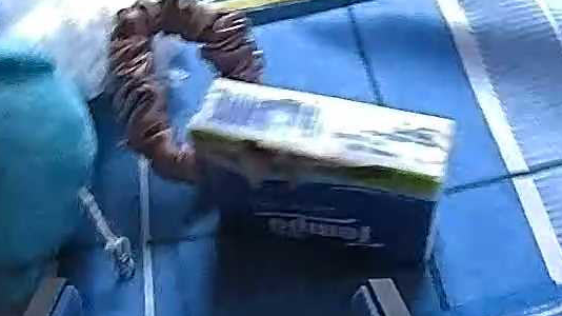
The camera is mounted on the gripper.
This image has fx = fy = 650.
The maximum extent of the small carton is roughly 0.070 m.
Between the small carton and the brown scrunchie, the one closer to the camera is the small carton.
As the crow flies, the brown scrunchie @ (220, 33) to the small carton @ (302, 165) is 0.069 m.
